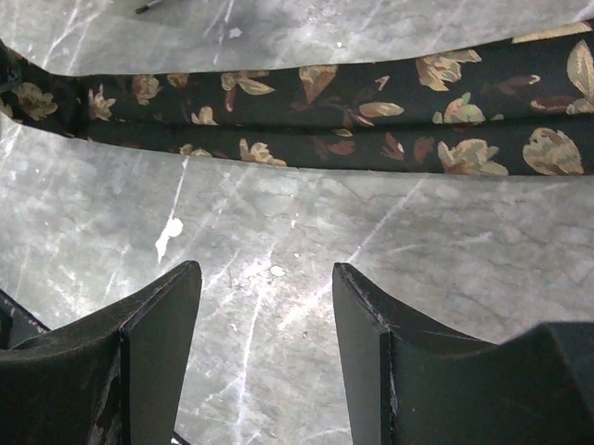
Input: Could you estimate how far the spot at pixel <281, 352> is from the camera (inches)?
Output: 9.0 in.
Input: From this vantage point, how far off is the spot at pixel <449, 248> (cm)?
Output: 18.9 cm.
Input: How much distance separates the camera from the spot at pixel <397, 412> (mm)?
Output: 68 mm.
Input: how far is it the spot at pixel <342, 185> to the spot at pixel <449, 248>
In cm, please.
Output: 6.1 cm.
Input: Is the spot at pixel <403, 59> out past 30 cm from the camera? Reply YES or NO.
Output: NO.
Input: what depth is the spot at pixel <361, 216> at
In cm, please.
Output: 20.7 cm.
